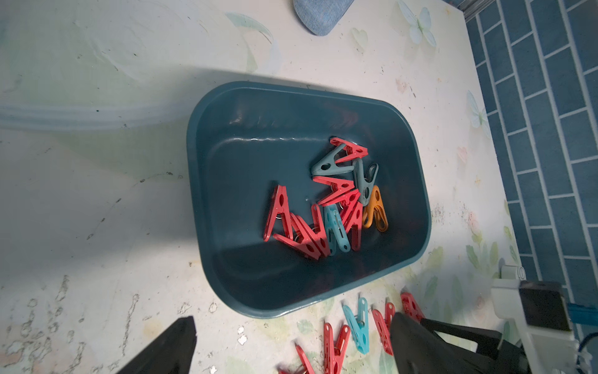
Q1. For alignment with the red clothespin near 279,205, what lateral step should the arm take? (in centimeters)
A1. left: 1.4

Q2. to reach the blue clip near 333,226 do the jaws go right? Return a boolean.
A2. True

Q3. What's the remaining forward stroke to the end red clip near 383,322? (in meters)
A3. 0.105

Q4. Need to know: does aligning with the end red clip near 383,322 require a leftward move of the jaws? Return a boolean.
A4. False

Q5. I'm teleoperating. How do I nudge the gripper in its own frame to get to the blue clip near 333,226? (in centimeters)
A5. right: 4.6, then down: 4.5, then forward: 13.5

